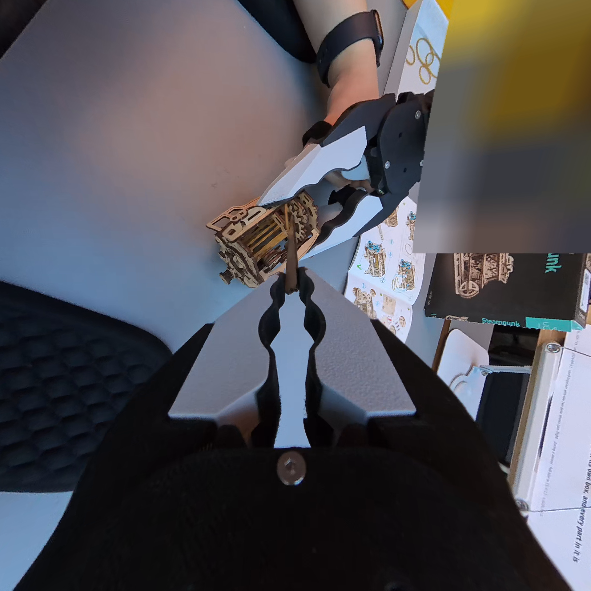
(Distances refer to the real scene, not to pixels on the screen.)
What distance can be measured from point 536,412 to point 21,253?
53.7cm

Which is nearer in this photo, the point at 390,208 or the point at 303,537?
the point at 303,537

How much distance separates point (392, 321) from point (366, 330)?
30.2cm

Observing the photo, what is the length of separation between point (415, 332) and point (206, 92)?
0.41 m

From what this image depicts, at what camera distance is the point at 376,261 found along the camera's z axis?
1.138 feet

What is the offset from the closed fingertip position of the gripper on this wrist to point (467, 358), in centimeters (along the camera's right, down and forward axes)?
(33.1, 13.4, 32.2)

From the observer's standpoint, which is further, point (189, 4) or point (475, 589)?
point (189, 4)

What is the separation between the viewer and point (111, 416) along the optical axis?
7.62 inches

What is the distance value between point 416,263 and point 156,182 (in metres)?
0.36

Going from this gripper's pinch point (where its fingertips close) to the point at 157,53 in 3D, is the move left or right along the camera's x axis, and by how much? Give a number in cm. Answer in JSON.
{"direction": "left", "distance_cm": 11.9}

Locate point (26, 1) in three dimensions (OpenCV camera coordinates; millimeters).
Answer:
(-194, -212, 179)

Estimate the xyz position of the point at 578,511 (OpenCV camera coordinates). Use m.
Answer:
(0.306, 0.234, 0.269)

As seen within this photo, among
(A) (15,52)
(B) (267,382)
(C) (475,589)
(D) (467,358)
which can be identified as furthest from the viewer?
(D) (467,358)

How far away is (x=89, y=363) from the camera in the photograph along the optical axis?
7.30 inches

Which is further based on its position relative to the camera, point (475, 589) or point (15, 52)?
point (15, 52)

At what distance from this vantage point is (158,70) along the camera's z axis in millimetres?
217

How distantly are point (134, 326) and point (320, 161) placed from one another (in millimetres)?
202

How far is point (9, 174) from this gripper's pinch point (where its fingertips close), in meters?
0.21

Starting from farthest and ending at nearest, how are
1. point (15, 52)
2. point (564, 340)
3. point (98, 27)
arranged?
point (564, 340), point (98, 27), point (15, 52)

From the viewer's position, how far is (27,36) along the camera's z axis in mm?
177

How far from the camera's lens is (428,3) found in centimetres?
35.3

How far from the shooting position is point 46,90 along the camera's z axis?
18.3 centimetres

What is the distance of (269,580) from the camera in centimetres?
3.8

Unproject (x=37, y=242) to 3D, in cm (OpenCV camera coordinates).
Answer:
(-19.1, -3.9, 18.3)

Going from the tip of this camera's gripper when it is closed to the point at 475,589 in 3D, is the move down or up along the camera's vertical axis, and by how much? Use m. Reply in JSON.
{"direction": "down", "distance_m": 0.057}

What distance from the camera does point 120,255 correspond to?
0.682 ft

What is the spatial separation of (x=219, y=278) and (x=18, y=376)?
15.4 centimetres
